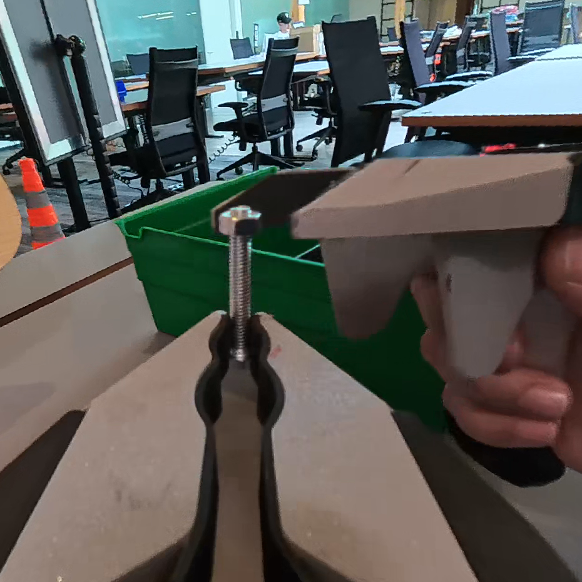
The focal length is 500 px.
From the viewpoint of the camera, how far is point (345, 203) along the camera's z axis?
11.5 cm

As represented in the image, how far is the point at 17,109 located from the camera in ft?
2.606

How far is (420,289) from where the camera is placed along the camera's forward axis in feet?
0.663

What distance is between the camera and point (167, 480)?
7.5cm

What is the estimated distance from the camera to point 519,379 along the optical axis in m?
0.184

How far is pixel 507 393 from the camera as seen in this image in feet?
0.602

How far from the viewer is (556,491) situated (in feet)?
0.876

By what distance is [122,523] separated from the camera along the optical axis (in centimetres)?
6.7

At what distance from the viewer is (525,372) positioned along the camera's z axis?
0.185m
